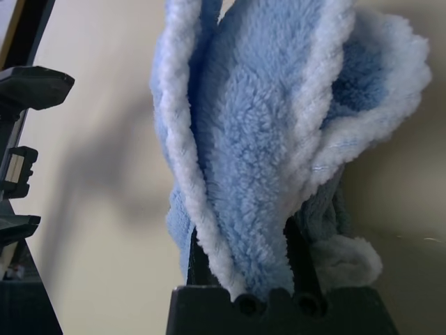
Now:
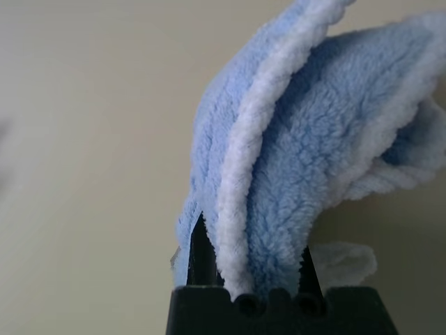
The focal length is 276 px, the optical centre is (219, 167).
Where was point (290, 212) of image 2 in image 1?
moved
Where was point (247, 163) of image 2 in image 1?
moved
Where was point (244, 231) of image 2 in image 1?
moved
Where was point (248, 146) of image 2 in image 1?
moved
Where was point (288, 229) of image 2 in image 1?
moved
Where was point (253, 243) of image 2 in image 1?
moved
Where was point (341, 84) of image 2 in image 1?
moved
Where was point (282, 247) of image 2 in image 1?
moved
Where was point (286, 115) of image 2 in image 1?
moved
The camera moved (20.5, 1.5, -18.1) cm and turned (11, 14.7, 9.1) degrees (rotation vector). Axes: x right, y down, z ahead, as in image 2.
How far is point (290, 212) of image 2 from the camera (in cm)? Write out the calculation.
Match in image 1: it moved, so can't triangulate
Depth: about 8.5 cm
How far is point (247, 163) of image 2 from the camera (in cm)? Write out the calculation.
Match in image 1: it moved, so can't triangulate
Depth: about 8.3 cm
